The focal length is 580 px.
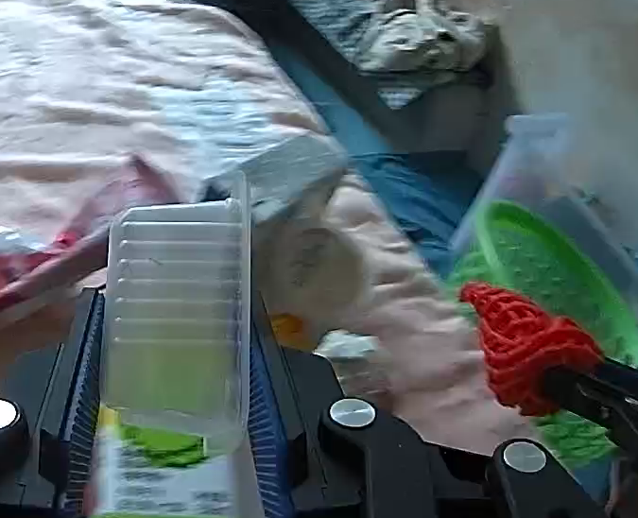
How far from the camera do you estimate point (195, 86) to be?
1.573ft

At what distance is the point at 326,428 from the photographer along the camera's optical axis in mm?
85

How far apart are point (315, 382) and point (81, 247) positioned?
18.3 centimetres

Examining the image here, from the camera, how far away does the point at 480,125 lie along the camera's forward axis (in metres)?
1.261

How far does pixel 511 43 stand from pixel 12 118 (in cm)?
110.2

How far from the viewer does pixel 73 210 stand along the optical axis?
32.8 cm

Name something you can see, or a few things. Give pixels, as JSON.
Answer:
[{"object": "clear plastic tray", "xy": [174, 302]}]

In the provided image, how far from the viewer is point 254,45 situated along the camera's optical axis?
57.8cm

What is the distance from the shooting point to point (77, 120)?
38.2cm

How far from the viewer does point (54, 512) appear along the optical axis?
0.065 m

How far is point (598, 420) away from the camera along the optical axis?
0.792ft

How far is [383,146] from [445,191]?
0.156 metres

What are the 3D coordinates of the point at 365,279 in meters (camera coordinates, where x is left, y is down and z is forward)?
(-0.029, 0.013, 0.359)

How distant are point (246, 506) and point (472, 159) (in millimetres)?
1174

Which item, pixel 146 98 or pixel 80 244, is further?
pixel 146 98

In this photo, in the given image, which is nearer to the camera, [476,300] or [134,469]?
[134,469]

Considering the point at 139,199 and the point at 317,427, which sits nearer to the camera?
the point at 317,427

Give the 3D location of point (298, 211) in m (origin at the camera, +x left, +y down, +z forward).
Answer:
(0.012, -0.028, 0.341)
